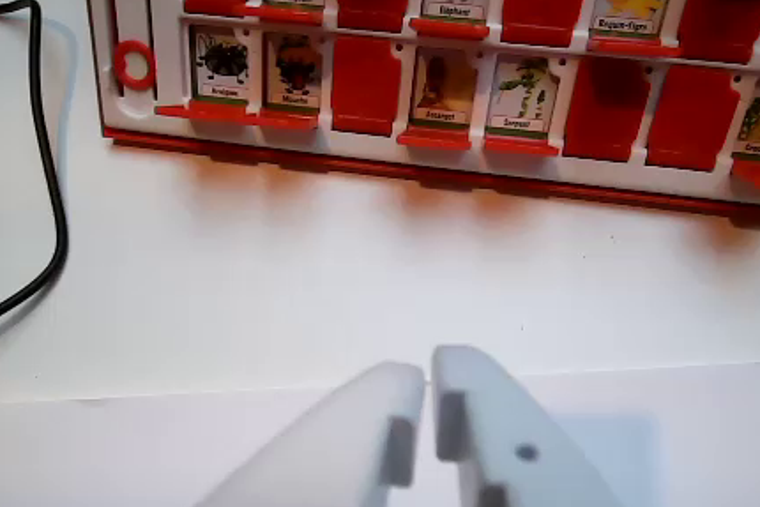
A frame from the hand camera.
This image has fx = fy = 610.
<question>Could you tell me whether the spider card @ column 220, row 57 would fit into a gap 0.06 m wide?</question>
<answer>Yes.</answer>
<question>camera to the spider card @ column 220, row 57 distance pls
Answer in meters. Roughly is fine. Number only.</question>
<answer>0.25</answer>
